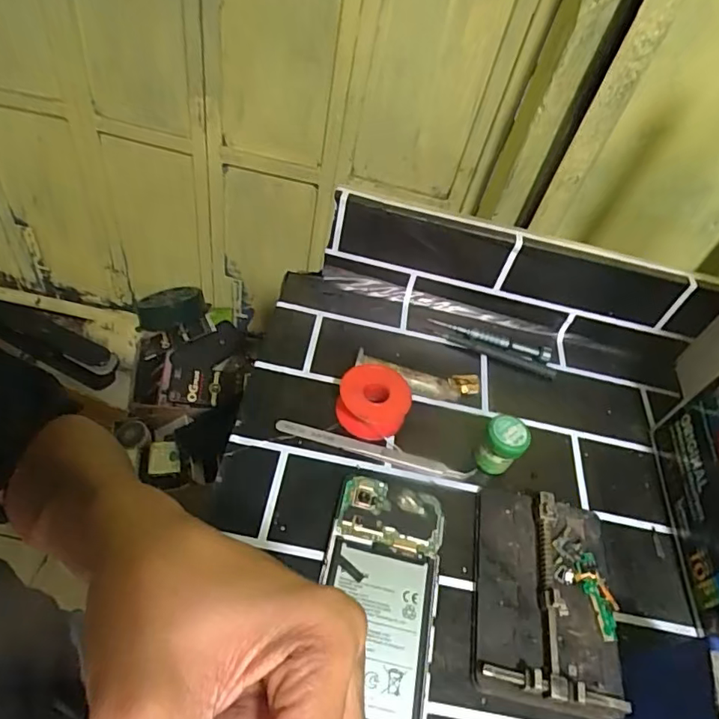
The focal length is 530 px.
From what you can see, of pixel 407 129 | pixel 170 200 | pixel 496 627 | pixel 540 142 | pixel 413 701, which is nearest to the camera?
pixel 413 701

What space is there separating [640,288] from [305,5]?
738 mm

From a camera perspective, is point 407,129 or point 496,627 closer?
point 496,627

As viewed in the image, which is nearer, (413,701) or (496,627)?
(413,701)

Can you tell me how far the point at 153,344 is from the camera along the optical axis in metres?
1.198

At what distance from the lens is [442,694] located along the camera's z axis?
0.985 ft

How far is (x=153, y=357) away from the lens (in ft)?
3.869

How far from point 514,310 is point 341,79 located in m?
0.637

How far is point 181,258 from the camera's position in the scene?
4.079 ft

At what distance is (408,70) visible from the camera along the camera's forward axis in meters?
0.934

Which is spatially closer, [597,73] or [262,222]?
[597,73]

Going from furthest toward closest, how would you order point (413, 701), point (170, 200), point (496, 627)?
1. point (170, 200)
2. point (496, 627)
3. point (413, 701)

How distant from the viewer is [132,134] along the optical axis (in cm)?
102.3

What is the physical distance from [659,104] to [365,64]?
49.3 centimetres

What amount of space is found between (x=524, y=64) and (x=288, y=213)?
1.684ft

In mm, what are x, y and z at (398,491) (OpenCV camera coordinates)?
(27, 92, 369)

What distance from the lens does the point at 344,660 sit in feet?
0.472

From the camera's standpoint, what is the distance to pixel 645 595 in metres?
0.360

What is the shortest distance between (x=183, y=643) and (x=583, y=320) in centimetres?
44.9

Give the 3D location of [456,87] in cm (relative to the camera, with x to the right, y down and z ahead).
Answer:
(17.4, -48.8, 95.0)

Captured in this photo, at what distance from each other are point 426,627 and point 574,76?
0.737 meters

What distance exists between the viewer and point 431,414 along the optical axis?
0.429m

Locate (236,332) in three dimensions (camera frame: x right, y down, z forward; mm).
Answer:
(-294, -63, 1266)
